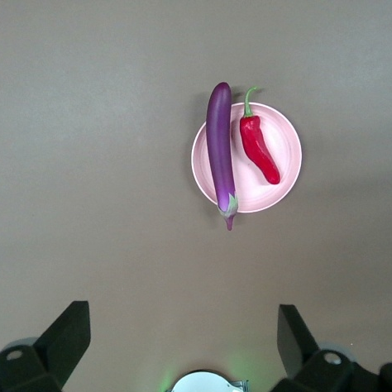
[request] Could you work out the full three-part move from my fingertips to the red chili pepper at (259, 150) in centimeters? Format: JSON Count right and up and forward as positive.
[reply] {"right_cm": 11, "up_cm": 12, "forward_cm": 41}
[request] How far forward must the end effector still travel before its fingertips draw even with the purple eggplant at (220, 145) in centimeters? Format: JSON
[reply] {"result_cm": 38}
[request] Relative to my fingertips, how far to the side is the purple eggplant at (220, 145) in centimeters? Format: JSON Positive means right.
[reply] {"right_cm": 4}
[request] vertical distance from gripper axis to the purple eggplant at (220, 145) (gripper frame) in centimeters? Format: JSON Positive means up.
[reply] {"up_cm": 12}
